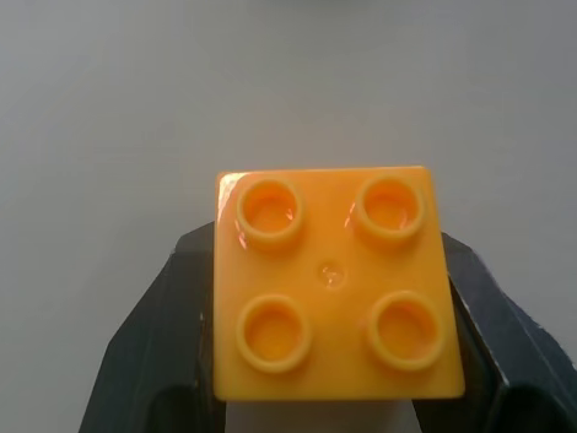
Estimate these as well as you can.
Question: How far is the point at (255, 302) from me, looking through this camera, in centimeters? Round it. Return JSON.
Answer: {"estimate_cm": 7}

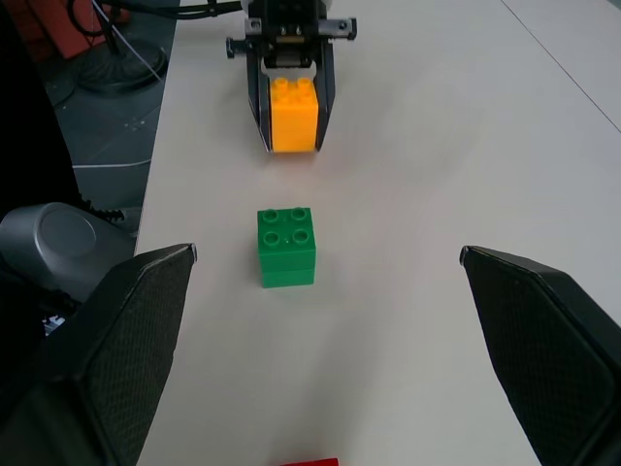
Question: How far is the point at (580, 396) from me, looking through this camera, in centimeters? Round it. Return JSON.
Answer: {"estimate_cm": 6}

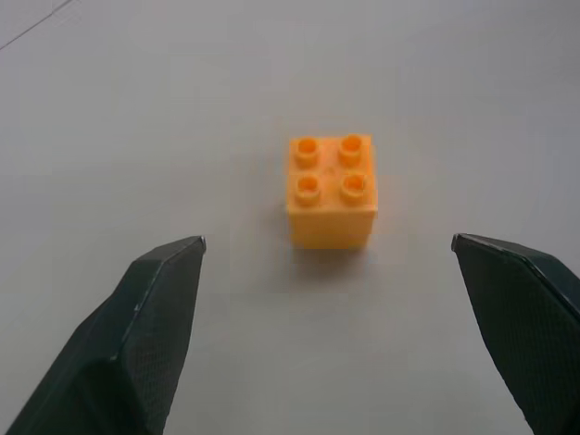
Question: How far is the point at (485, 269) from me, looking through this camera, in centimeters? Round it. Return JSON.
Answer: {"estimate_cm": 8}

